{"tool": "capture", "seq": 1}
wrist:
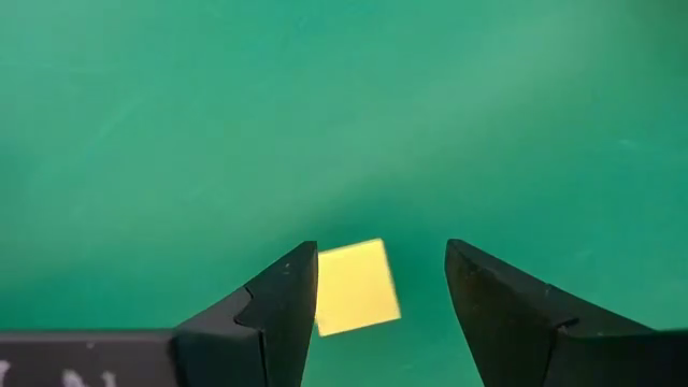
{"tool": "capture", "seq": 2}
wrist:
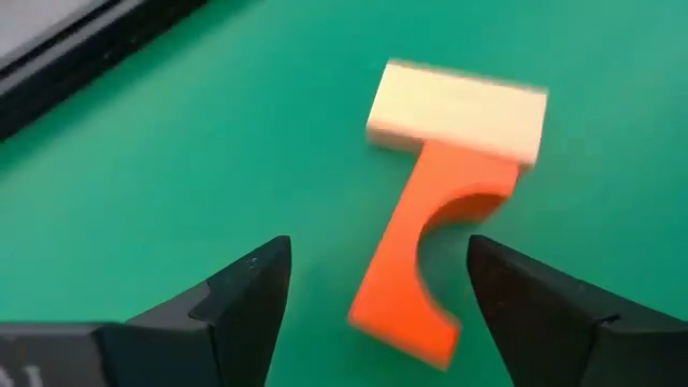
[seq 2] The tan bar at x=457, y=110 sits 0.114 m from the camera.
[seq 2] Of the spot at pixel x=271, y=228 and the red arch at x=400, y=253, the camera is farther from the spot at pixel x=271, y=228.
